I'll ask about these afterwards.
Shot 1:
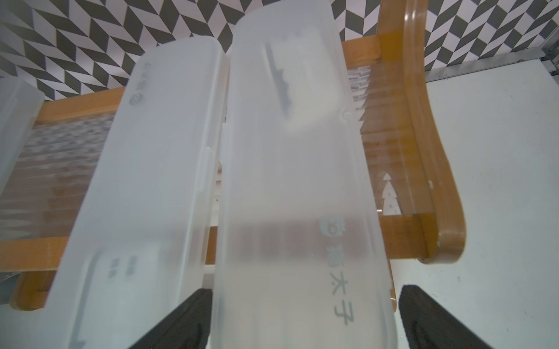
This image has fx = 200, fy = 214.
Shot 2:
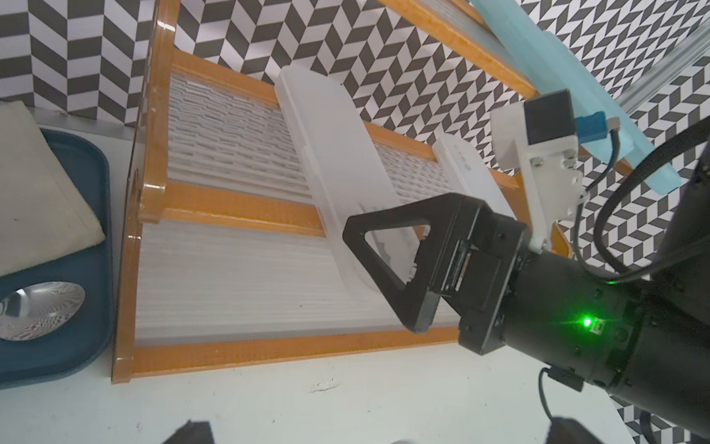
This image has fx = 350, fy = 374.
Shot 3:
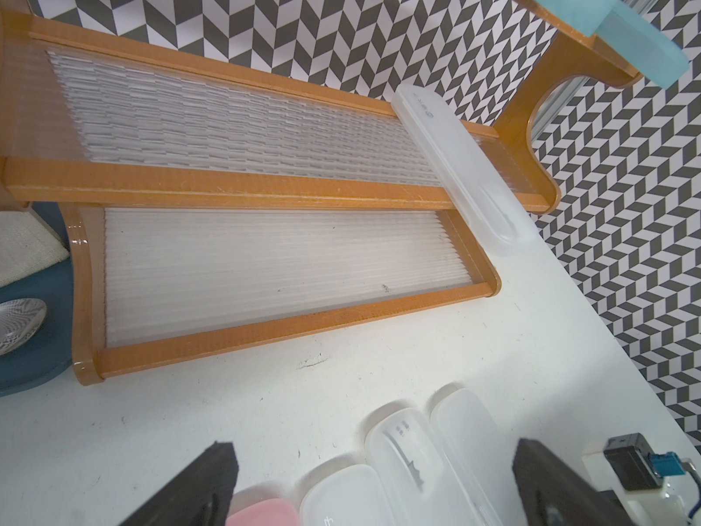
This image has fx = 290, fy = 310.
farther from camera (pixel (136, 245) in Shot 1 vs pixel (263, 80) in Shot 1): Pixel (263, 80) in Shot 1.
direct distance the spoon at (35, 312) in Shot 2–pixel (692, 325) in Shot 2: 39 cm.
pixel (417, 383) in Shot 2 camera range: 43 cm.
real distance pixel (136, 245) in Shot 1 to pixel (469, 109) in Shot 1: 41 cm.
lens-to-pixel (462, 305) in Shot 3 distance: 44 cm.
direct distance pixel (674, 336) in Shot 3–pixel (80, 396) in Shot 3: 89 cm.
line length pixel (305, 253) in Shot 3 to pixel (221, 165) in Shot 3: 18 cm.
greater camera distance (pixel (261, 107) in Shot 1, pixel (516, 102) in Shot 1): Pixel (516, 102) in Shot 1.
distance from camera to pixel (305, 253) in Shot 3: 37 cm.
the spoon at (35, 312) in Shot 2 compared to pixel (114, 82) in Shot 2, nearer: The spoon at (35, 312) in Shot 2.
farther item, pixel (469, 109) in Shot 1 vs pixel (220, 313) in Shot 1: Pixel (469, 109) in Shot 1.
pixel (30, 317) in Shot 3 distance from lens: 23 cm.
